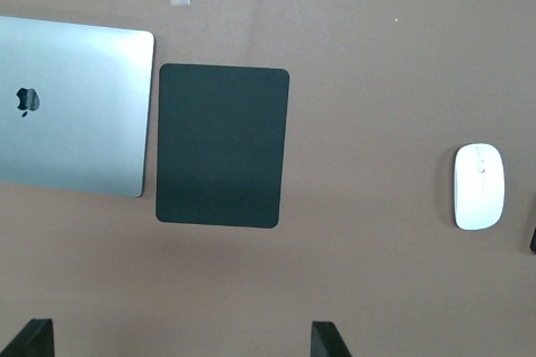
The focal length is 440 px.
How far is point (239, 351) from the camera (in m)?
0.61
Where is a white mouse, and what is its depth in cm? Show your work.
Pixel: (479, 161)
Opposite edges: (479, 143), (479, 229)
Span in pixels = 229 − 143 = 86 px
Actual span ≈ 11.0 cm
Depth = focal length × actual span ÷ span in pixels = 440 × 11.0 ÷ 86 = 56.3 cm
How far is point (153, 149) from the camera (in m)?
0.57
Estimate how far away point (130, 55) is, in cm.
53.6
